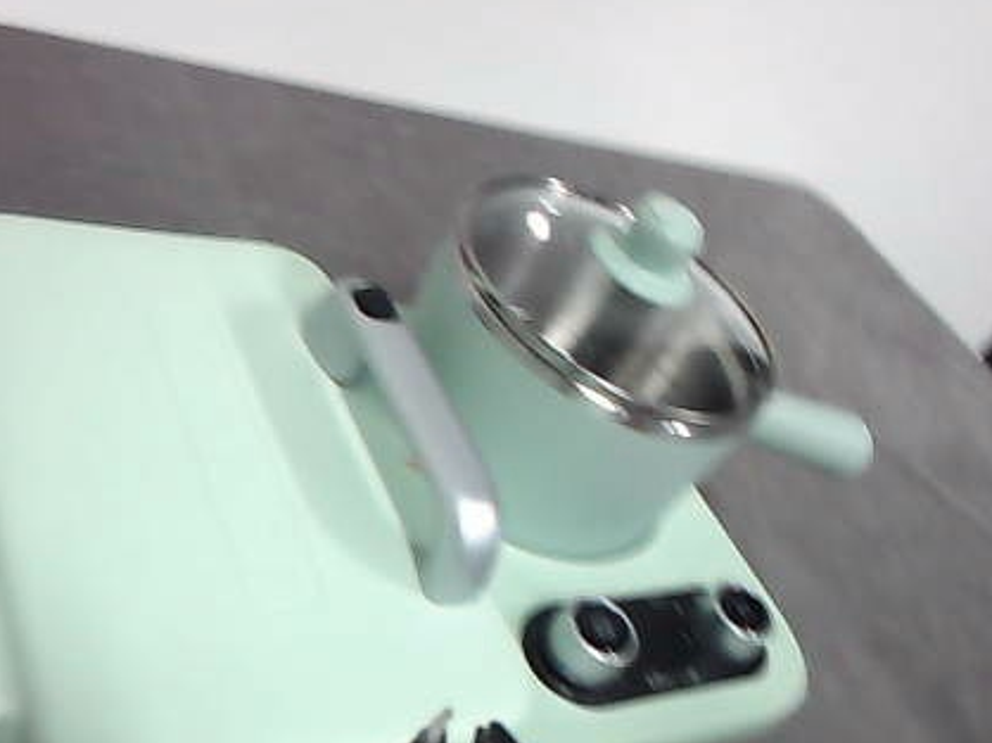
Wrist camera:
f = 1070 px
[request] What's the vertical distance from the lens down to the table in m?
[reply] It's 0.36 m up.
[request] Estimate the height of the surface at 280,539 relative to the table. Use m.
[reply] It's 0.09 m up.
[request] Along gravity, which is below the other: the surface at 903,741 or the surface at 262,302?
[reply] It's the surface at 903,741.
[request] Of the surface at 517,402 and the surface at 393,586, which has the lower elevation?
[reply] It's the surface at 393,586.
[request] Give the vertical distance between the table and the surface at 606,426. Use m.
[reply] It's 0.13 m up.
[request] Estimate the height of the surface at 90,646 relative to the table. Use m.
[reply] It's 0.09 m up.
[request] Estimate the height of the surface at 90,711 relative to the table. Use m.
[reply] It's 0.09 m up.
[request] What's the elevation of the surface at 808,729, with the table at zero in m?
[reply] It's 0.00 m up.
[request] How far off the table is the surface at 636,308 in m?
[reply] Its height is 0.15 m.
